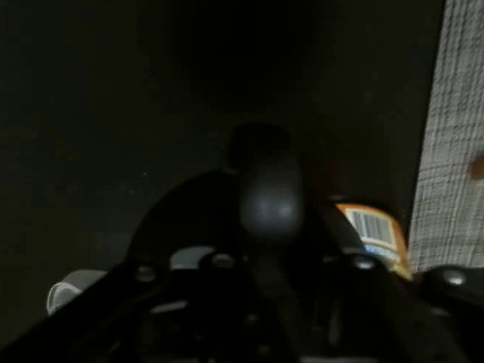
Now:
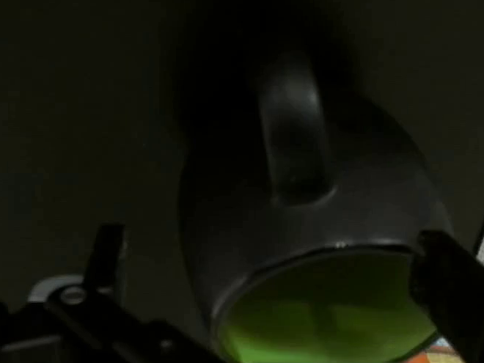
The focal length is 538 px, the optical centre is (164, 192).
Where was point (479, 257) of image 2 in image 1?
[427, 152]
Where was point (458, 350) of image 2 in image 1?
on the gripper
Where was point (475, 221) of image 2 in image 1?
[413, 106]
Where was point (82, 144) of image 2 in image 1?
out of view
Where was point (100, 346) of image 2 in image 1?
on the gripper
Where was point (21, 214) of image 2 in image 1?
out of view
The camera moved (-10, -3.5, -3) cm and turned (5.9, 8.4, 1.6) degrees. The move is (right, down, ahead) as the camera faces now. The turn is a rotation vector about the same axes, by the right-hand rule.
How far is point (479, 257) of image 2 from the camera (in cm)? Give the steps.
Match in image 1: (427, 152)
Lens distortion: small
Corrected for the turn = (427, 152) rotated by (-5.9, -8.4, -1.6) degrees = (334, 202)
Parallax in x = 334 - 479 = -145 px
Pixels from centre = 334 - 164 = 170 px
Depth = (focal length × move right - pixels from centre × move ahead) / parallax = (538 × (-10) - 170 × (-3)) / (-145) = (-5380 - (-510)) / (-145) = -4870 / (-145) = 33.6 cm
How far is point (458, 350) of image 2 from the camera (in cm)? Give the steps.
Match in image 1: it moves with the camera, so can't triangulate
Estimated depth ≈ 13.6 cm
